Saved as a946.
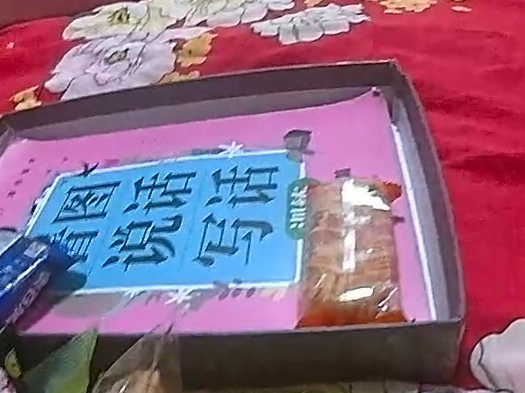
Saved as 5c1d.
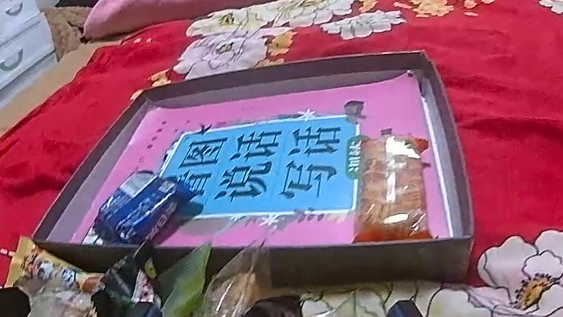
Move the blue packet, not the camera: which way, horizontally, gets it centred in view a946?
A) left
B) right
B
